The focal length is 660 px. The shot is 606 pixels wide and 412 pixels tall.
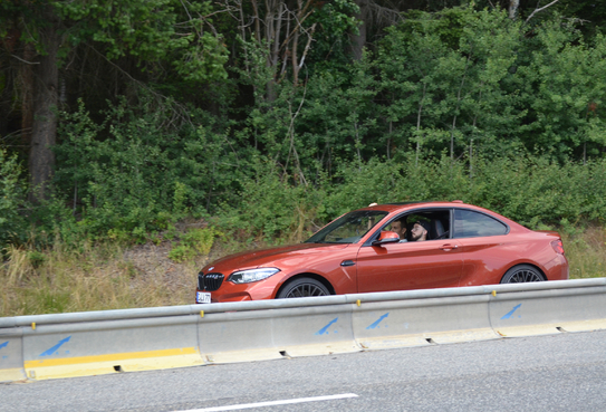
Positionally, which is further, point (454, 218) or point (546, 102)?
point (546, 102)

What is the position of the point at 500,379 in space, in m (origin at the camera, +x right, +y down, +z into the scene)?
(1.87, 1.63, 6.29)

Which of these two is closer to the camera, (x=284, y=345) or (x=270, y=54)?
(x=284, y=345)

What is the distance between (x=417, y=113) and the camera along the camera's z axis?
19.3 meters

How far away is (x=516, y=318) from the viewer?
335 inches

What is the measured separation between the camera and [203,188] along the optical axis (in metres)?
16.0

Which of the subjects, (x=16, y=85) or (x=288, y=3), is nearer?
(x=16, y=85)

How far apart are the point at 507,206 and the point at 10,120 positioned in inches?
530

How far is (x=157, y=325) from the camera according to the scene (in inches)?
269

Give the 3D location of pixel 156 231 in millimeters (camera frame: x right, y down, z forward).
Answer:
(-3062, 537, 13926)

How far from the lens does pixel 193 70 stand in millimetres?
14687

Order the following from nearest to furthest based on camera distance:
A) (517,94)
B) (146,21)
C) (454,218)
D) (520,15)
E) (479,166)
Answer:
(454,218), (146,21), (479,166), (517,94), (520,15)

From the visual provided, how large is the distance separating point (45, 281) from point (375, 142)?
11171 mm

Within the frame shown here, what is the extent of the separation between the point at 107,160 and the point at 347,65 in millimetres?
7458

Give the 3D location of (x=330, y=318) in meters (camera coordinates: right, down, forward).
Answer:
(0.32, 1.29, 7.63)

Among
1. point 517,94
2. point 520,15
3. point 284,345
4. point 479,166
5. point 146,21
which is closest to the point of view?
point 284,345

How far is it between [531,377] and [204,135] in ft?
37.0

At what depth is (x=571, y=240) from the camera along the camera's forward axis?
1497cm

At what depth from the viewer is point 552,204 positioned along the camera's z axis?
15.2 m

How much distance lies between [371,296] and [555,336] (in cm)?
256

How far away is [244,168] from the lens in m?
16.6

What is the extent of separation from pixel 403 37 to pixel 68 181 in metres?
10.5

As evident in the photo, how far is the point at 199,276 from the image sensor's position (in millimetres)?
8925
